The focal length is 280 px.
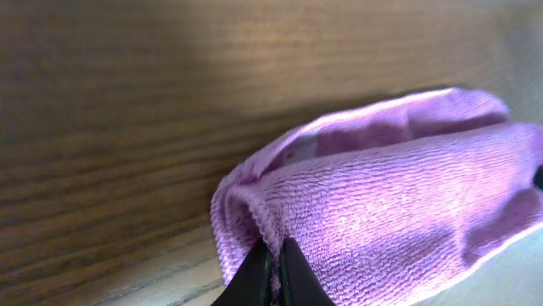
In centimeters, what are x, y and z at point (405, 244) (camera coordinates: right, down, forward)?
(6.7, 4.6, 13.9)

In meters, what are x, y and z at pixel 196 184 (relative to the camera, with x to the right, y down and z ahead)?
(-0.031, 0.012, 0.111)

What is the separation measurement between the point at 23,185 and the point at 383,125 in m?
0.165

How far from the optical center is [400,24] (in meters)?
0.189

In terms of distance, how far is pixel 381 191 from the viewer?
132 millimetres

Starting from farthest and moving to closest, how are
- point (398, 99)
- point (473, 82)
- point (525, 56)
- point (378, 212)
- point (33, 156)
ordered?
1. point (525, 56)
2. point (473, 82)
3. point (398, 99)
4. point (378, 212)
5. point (33, 156)

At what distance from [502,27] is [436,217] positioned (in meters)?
0.258

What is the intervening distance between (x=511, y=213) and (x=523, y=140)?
0.062m

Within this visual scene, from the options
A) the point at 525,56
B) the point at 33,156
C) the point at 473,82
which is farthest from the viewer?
the point at 525,56

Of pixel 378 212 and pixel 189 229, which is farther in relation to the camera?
pixel 378 212

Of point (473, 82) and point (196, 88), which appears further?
point (473, 82)

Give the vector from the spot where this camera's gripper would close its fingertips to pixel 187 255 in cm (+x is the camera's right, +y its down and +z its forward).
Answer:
(-3.3, 0.6, 1.2)

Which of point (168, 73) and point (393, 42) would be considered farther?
point (393, 42)

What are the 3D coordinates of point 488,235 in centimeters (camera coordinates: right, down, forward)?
(14.0, 5.4, 17.8)

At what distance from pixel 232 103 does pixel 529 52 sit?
396 millimetres

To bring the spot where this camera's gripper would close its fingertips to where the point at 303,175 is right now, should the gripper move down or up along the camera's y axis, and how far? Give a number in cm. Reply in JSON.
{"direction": "up", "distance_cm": 2.5}

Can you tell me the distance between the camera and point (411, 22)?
0.647 feet

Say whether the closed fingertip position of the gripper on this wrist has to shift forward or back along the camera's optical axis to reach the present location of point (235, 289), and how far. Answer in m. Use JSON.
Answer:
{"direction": "back", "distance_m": 0.035}

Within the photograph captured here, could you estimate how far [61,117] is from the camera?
0.089 metres

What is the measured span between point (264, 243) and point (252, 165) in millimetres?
33

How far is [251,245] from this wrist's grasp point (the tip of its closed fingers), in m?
0.008

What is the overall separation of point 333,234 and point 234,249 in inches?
1.67

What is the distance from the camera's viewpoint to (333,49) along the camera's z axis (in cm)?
15.4

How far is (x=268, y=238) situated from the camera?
86 millimetres

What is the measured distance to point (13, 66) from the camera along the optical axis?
0.083 metres

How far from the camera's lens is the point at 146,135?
0.334ft

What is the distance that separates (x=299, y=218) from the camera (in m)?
0.108
